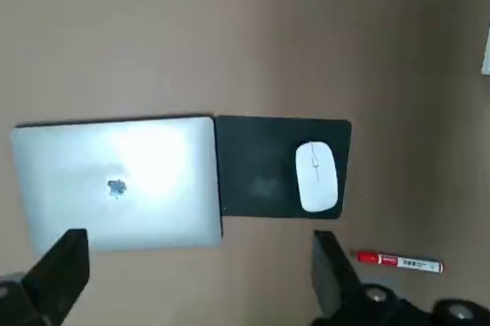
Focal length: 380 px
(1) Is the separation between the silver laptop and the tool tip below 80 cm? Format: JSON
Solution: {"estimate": true}
